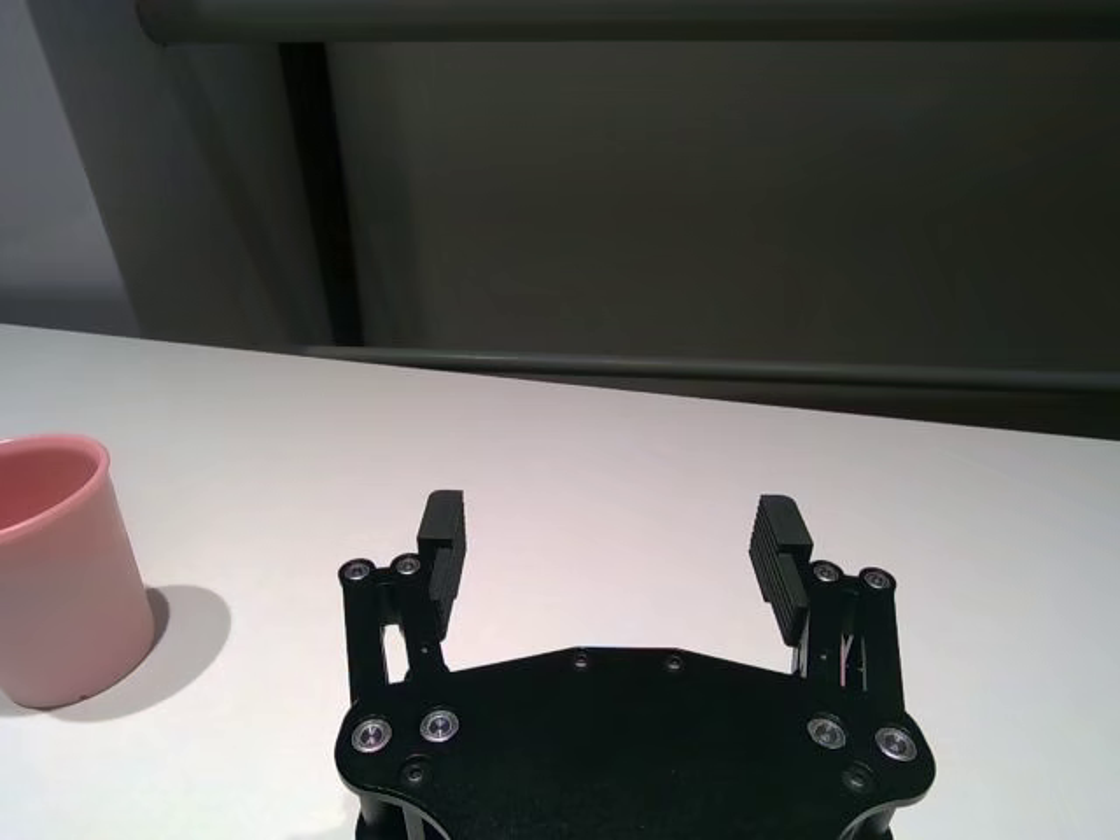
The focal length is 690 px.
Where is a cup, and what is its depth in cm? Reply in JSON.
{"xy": [58, 567], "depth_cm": 22.8}
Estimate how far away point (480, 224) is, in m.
0.901
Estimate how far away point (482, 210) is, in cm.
89.1
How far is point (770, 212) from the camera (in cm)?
85.3
